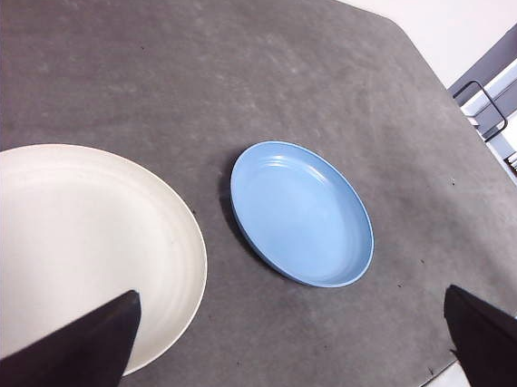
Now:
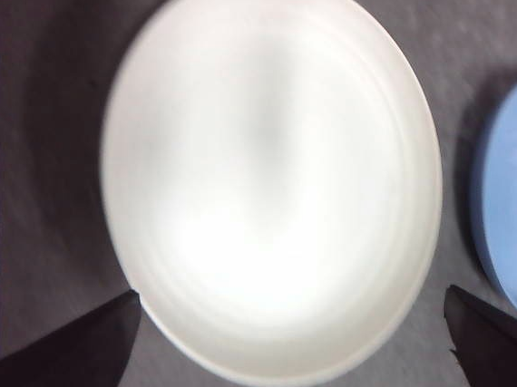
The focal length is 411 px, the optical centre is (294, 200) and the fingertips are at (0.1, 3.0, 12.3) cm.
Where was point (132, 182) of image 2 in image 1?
out of view
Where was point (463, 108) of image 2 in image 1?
[217, 180]
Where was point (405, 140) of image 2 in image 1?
[166, 210]
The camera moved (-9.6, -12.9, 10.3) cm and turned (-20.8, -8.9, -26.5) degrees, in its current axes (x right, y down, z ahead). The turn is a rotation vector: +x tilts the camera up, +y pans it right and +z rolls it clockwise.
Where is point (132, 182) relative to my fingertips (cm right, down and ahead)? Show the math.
Match in image 1: out of view, so can't triangulate
Estimated depth ≈ 18.9 cm
Right of the camera = (x - centre x) · depth / focal length = (132 - 294) · 18.9 / 411 = -7.4 cm
Down from the camera = (y - centre y) · depth / focal length = (182 - 200) · 18.9 / 411 = -0.8 cm
Offset = (right, down, depth) - fingertips = (-7.4, -0.8, 18.9) - (0.1, 3.0, 12.3) = (-7.5, -3.8, 6.6) cm
Between the fingers? no
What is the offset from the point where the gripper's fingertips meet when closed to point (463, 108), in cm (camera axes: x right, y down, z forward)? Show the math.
Match in image 1: (217, 180)
Lens distortion: small
With the camera's turn undone = (217, 180) rotated by (20.8, 8.9, 26.5) degrees = (330, 6)
Disparity in x = 330 - 463 = -133 px
Pixels from centre = 330 - 294 = 36 px
Depth = (focal length · move right - pixels from centre · move ahead) / disparity = (411 · (-9.6) - 36 · 10.3) / (-133) = (-3945.6 - 370.8) / (-133) = -4316.4 / (-133) = 32.5 cm
Right of the camera = (x - centre x) · depth / focal length = (463 - 294) · 32.5 / 411 = 13.4 cm
Down from the camera = (y - centre y) · depth / focal length = (108 - 200) · 32.5 / 411 = -7.3 cm
Offset = (right, down, depth) - fingertips = (13.4, -7.3, 32.5) - (0.1, 3.0, 12.3) = (13.3, -10.3, 20.2) cm
Between the fingers? no
